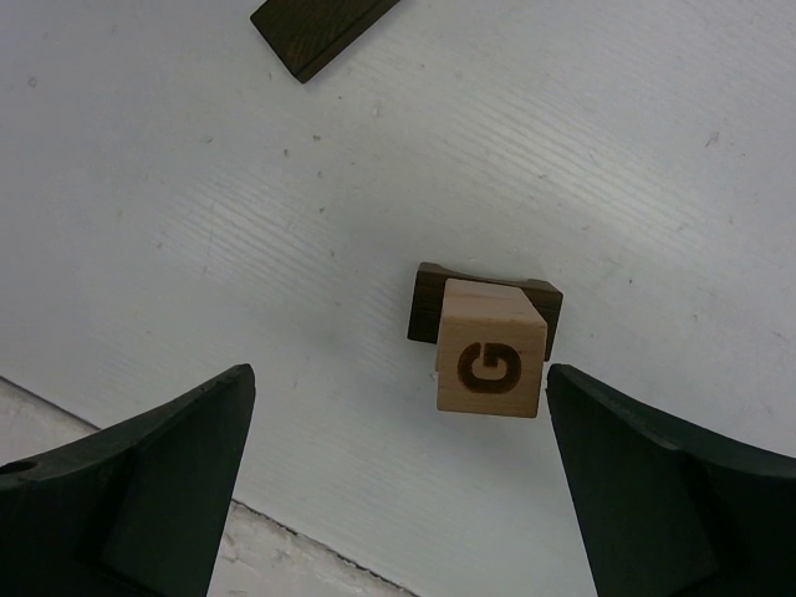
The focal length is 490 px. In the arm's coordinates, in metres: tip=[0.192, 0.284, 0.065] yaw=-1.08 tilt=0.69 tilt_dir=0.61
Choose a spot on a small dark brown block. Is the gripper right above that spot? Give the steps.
Small dark brown block: at (429, 292)
Going straight down, the gripper lands at: (417, 325)
Gap right in the image ≈ 0.005 m
Gap up in the image ≈ 0.014 m
Image right, in the arm's axes = (cos(yaw), sin(yaw)) = (cos(-1.08), sin(-1.08)) = (0.471, -0.882)
Image up, in the arm's axes = (-sin(yaw), cos(yaw)) = (0.882, 0.471)
Move = gap right * image right + gap up * image up = 0.005 * (0.471, -0.882) + 0.014 * (0.882, 0.471) = (0.015, 0.002) m
Goal = tip + move = (0.192, 0.284) + (0.015, 0.002) = (0.207, 0.286) m
Distance to move = sqrt(0.015^2 + 0.002^2) = 0.015 m
Lined up (within 0.02 m)? 0.015 < 0.02, so yes
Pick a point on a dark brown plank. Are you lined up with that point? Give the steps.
Dark brown plank: at (321, 23)
Going straight down, the gripper lands at: (417, 325)
Gap right in the image ≈ -0.040 m
Gap up in the image ≈ 0.121 m
Image right, in the arm's axes = (cos(yaw), sin(yaw)) = (cos(-1.08), sin(-1.08)) = (0.471, -0.882)
Image up, in the arm's axes = (-sin(yaw), cos(yaw)) = (0.882, 0.471)
Move = gap right * image right + gap up * image up = -0.040 * (0.471, -0.882) + 0.121 * (0.882, 0.471) = (0.088, 0.092) m
Goal = tip + move = (0.192, 0.284) + (0.088, 0.092) = (0.280, 0.376) m
Distance to move = sqrt(0.088^2 + 0.092^2) = 0.127 m
Lined up (within 0.02 m)? 0.127 >= 0.02, so no
